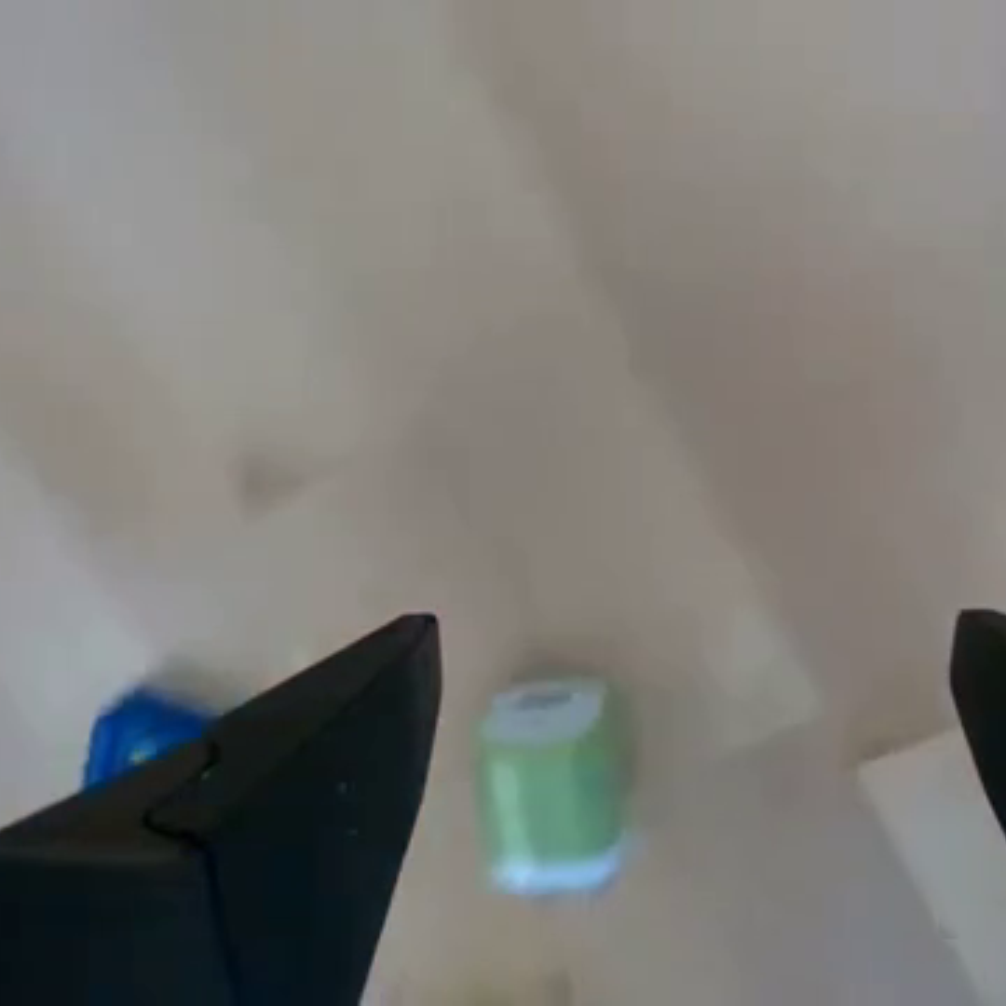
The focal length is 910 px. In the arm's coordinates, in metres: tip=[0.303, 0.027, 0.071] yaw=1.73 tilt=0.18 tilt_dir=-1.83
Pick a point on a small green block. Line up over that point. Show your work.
Small green block: pixel (551, 783)
Going straight down, the gripper lands at: (739, 474)
Gap right in the picture ~ -0.035 m
Gap up in the picture ~ -0.060 m
Picture right, in the arm's axes = (cos(yaw), sin(yaw)) = (cos(1.73), sin(1.73)) = (-0.159, 0.987)
Picture up, in the arm's axes = (-sin(yaw), cos(yaw)) = (-0.987, -0.159)
Move = gap right * picture right + gap up * picture up = -0.035 * (-0.159, 0.987) + (-0.060) * (-0.987, -0.159) = (0.065, -0.025) m
Goal = tip + move = (0.303, 0.027) + (0.065, -0.025) = (0.368, 0.002) m
Distance to move = sqrt(0.065**2 + (-0.025)**2) = 0.070 m
Lined up to begin with (within 0.02 m)? 0.070 >= 0.02, so no
